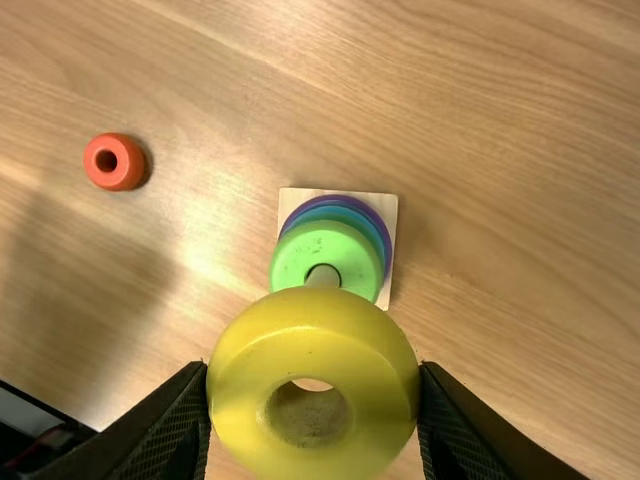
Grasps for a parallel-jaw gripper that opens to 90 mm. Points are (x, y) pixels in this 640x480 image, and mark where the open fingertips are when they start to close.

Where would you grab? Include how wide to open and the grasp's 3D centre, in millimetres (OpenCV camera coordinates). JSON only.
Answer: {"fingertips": [[119, 203], [121, 120]], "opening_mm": 63, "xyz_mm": [-149, -61, 298]}

